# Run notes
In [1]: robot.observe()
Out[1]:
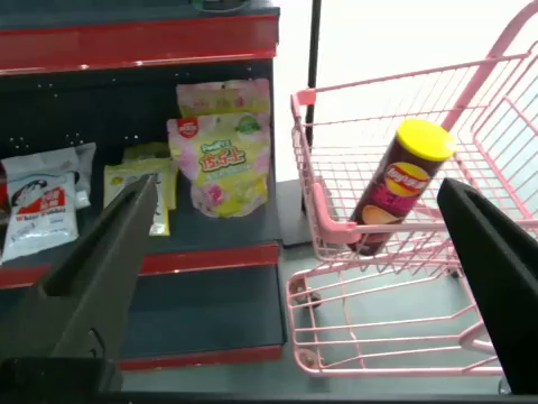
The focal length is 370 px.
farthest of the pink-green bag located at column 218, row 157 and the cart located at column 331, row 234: the pink-green bag
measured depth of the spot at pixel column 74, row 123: 772 millimetres
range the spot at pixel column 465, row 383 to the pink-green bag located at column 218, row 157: 932 millimetres
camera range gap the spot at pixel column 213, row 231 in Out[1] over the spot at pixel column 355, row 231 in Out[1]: 260 millimetres
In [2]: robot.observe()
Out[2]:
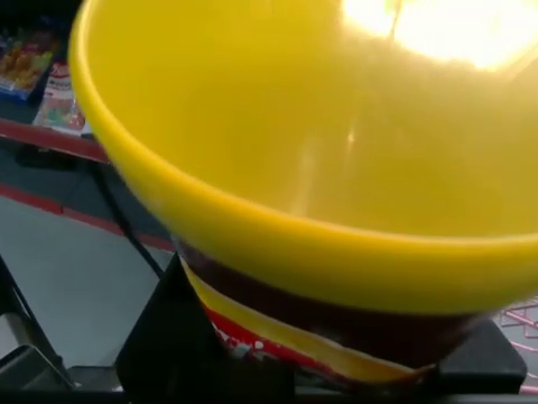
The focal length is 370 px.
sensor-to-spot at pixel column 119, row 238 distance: 1093 millimetres
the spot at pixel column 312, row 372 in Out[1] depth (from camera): 876 millimetres
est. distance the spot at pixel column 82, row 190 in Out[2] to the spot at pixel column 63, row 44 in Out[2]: 462 millimetres
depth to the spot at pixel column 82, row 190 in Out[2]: 1145 millimetres
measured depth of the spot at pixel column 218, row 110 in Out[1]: 679 millimetres
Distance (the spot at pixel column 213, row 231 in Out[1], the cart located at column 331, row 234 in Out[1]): 310 millimetres
